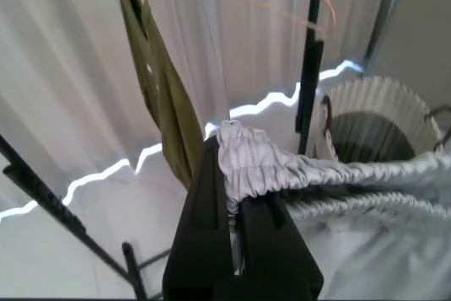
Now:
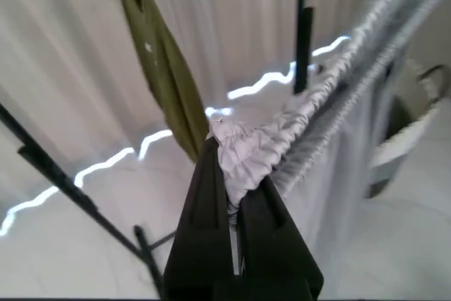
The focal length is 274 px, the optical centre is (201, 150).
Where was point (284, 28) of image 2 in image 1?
[290, 50]
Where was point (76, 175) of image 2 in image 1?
[69, 186]
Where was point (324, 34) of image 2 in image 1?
[331, 59]
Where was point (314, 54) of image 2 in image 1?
[320, 78]
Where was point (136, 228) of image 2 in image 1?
[125, 245]
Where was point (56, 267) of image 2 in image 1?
[39, 281]
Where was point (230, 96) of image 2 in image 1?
[232, 114]
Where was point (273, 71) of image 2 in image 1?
[278, 91]
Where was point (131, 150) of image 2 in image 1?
[127, 162]
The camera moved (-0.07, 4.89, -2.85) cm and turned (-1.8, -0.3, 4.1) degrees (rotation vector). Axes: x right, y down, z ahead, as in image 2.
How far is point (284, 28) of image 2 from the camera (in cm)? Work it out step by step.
Match in image 1: (290, 50)
Lens distortion: small
With the camera's turn undone = (290, 50) rotated by (1.8, 0.3, -4.1) degrees = (285, 34)
Disparity in y = 34 - 28 = 6 px, too small to triangulate
Depth by eye ≈ 154.4 cm
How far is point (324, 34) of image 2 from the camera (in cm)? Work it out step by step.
Match in image 1: (331, 59)
Lens distortion: small
With the camera's turn undone = (331, 59) rotated by (1.8, 0.3, -4.1) degrees = (327, 40)
Disparity in y = 40 - 34 = 6 px, too small to triangulate
Depth by eye ≈ 175.4 cm
